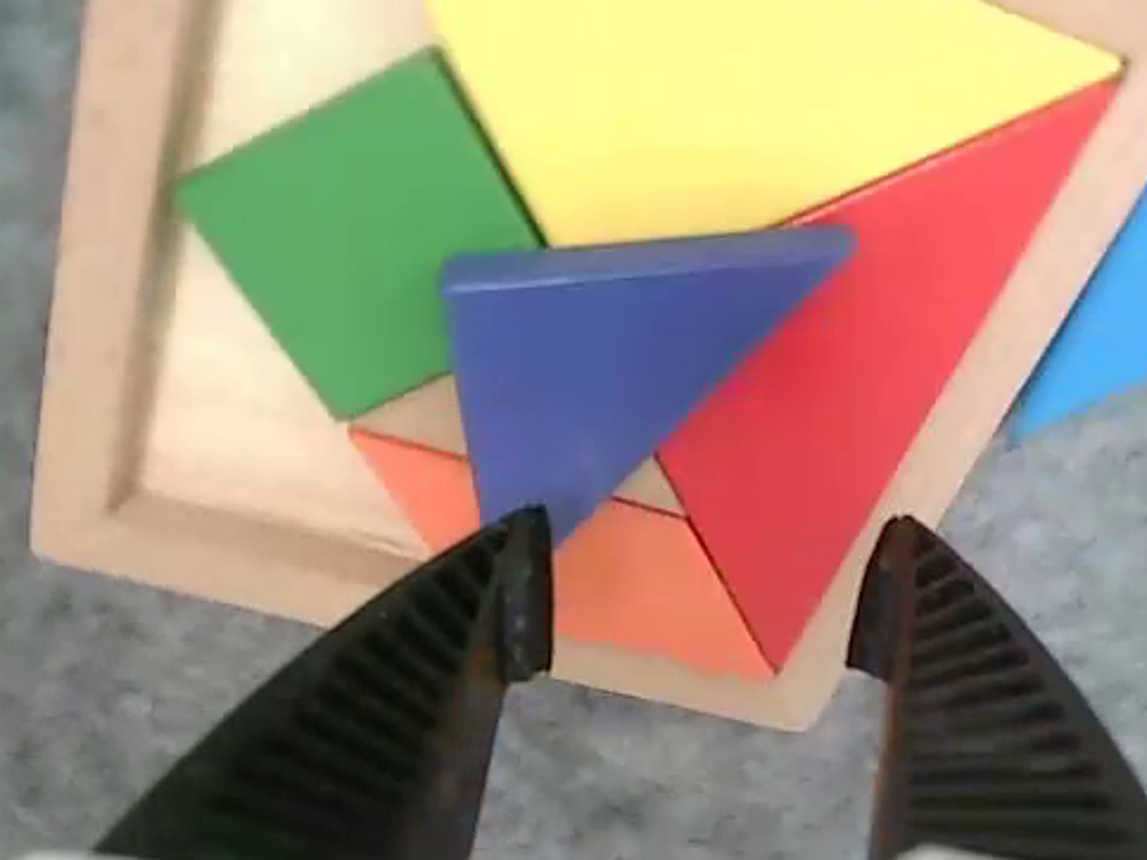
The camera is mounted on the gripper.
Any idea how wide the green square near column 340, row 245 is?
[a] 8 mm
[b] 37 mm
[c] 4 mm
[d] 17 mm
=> [b]
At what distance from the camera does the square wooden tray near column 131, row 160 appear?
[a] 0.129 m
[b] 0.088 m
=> [a]
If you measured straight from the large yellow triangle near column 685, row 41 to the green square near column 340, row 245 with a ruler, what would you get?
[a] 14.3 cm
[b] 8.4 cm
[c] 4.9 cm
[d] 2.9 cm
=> [c]
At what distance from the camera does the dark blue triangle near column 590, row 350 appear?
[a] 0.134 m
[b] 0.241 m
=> [a]
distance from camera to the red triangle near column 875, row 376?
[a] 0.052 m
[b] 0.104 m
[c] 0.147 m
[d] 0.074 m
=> [c]
